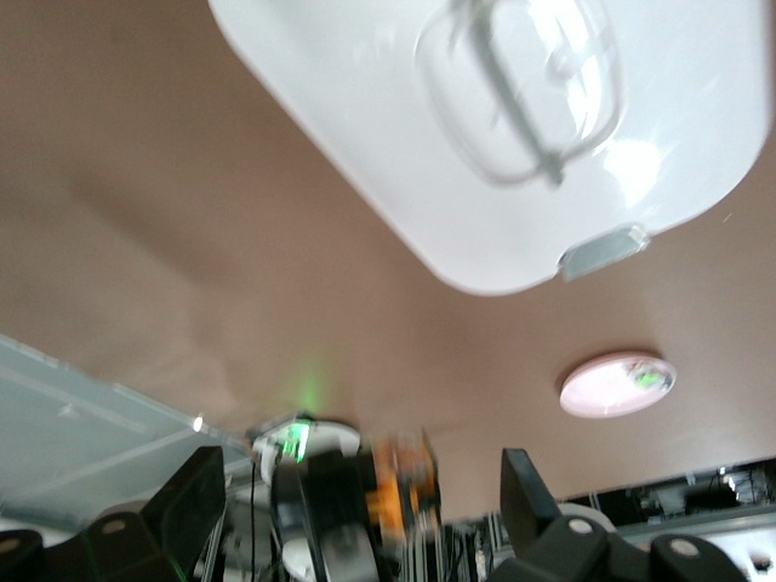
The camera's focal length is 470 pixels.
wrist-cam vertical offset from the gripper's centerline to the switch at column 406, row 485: Down 3.5in.
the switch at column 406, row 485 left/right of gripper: Right.
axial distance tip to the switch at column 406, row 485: 6.5in.
